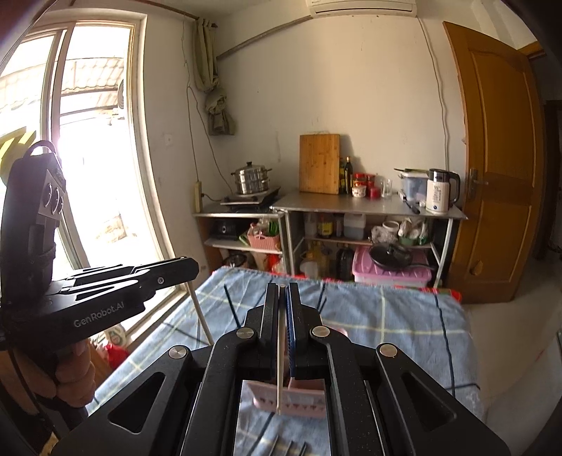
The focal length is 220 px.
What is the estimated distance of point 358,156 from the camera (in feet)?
4.661

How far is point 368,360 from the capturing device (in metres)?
0.062

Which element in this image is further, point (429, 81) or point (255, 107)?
point (255, 107)

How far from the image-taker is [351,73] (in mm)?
1171

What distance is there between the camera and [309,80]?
1.308 m

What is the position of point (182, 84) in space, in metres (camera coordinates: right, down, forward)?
(-0.731, -1.149, 1.215)

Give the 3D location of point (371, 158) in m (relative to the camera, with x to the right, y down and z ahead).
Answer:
(0.657, -0.556, 1.386)

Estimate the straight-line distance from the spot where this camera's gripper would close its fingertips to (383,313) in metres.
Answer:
0.446

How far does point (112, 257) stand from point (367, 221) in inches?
136.34

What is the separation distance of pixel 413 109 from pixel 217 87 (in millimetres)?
1577

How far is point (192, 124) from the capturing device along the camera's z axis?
55.38 inches

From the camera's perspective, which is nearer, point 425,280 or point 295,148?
point 425,280

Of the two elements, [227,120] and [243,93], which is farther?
[227,120]

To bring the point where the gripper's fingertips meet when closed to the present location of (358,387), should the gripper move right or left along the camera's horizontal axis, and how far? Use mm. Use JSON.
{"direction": "right", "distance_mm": 21}

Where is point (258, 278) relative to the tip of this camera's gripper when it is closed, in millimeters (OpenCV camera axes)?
(-67, 98, 546)

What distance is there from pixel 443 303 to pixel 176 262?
603 millimetres

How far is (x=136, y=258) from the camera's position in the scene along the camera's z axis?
8.220 feet

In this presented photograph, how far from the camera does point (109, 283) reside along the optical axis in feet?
0.315

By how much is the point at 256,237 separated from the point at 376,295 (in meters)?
1.028

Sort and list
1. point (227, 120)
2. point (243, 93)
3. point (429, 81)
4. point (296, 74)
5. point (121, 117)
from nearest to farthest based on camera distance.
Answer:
point (429, 81) → point (296, 74) → point (243, 93) → point (227, 120) → point (121, 117)

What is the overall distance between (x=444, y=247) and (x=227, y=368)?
1.361 metres

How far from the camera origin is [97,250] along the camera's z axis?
2706 millimetres

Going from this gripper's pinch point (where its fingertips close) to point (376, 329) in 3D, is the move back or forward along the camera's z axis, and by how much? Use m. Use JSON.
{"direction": "forward", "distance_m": 0.294}

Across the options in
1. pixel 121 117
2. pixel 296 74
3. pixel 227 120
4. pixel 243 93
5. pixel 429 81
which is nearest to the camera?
pixel 429 81

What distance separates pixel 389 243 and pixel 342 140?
0.802 metres

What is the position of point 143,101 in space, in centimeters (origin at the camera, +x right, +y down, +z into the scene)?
(-89.3, -87.8, 100.1)

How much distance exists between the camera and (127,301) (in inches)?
3.60
